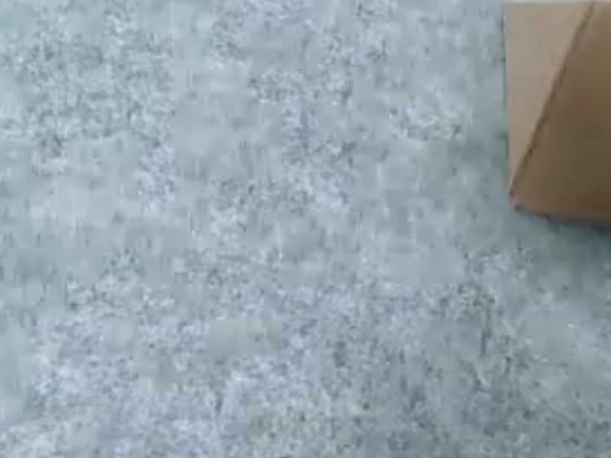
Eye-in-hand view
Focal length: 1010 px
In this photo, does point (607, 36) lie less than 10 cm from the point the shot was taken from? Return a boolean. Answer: false
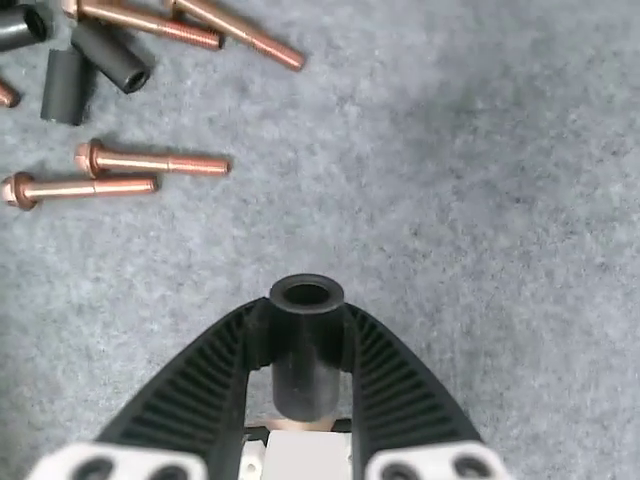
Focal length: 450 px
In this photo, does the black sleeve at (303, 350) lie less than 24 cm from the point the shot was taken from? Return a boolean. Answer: true
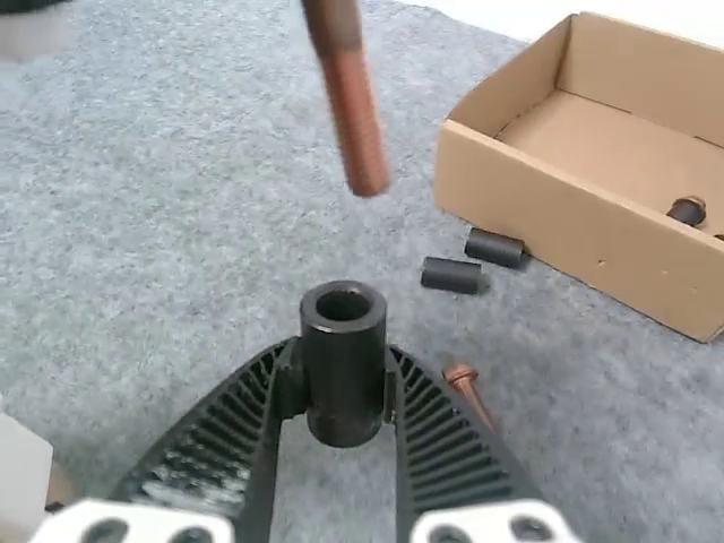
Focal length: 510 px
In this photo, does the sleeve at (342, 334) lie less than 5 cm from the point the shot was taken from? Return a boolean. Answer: false
